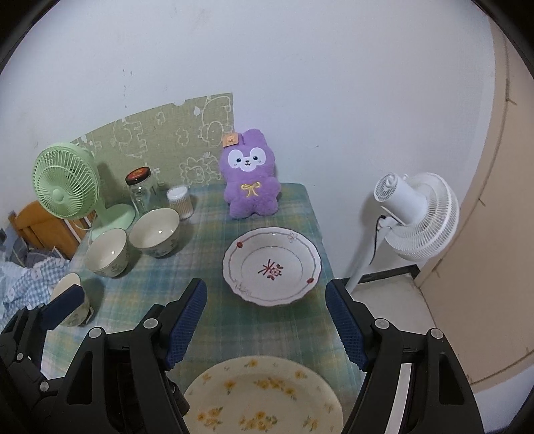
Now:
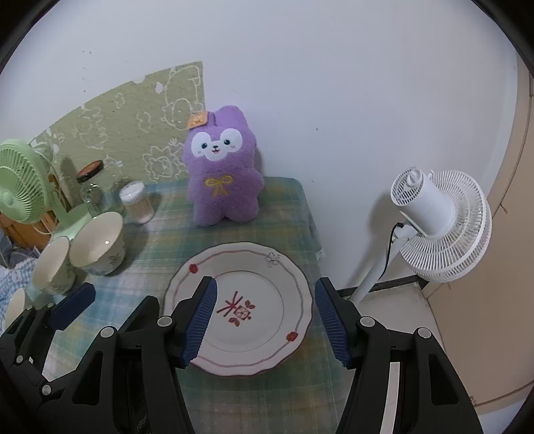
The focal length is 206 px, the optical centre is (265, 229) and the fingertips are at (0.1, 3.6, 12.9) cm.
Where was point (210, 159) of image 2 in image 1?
[244, 170]
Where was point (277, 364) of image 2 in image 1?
[303, 295]
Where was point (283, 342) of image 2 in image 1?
[305, 284]
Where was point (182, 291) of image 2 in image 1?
[234, 260]
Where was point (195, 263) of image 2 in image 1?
[240, 241]
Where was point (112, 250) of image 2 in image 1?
[174, 235]
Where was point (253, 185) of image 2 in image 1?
[274, 188]
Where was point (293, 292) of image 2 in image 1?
[308, 256]
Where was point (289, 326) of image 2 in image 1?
[307, 275]
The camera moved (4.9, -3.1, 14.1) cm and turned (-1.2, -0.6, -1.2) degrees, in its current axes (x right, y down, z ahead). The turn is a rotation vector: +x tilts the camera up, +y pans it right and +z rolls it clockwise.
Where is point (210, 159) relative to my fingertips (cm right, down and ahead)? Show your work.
In image 1: (244, 170)
Lens distortion: too large to triangulate
Depth ≈ 31.5 cm
Right of the camera ≈ -8.9 cm
Down from the camera ≈ -11.3 cm
Offset = (right, down, depth) - fingertips = (-8.9, -11.3, 31.5) - (0.1, 3.6, 12.9) = (-9.0, -14.9, 18.6) cm
Would the fingertips close on that exact spot? no
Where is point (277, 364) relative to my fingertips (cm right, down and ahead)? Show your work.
In image 1: (303, 295)
Lens distortion: too large to triangulate
Depth ≈ 16.9 cm
Right of the camera ≈ 1.1 cm
Down from the camera ≈ 13.1 cm
Offset = (right, down, depth) - fingertips = (1.1, 13.1, 16.9) - (0.1, 3.6, 12.9) = (1.0, 9.5, 4.0) cm
Would the fingertips close on that exact spot? no
